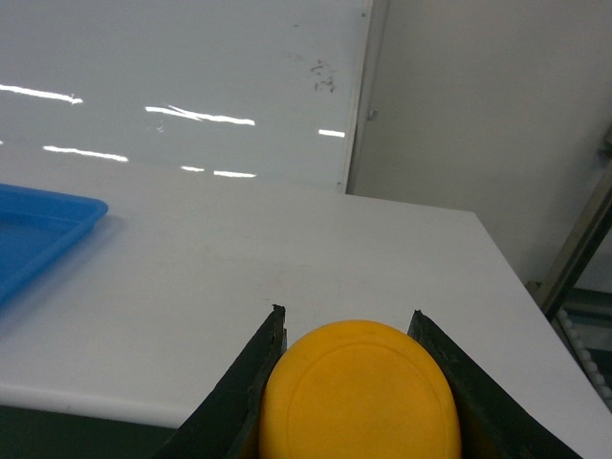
is pixel (259, 133) nearer to camera compared to the yellow button at (360, 392)
Format: JSON -> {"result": false}
Which one is more in the foreground, pixel (404, 443) or pixel (91, 339)? Format: JSON -> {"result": "pixel (404, 443)"}
Give the depth of pixel (90, 364) relative to the camera. [centimeters] Format: JSON -> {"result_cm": 35.1}
For this image, determine the depth of pixel (386, 393). [centimeters] Format: JSON -> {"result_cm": 7.0}
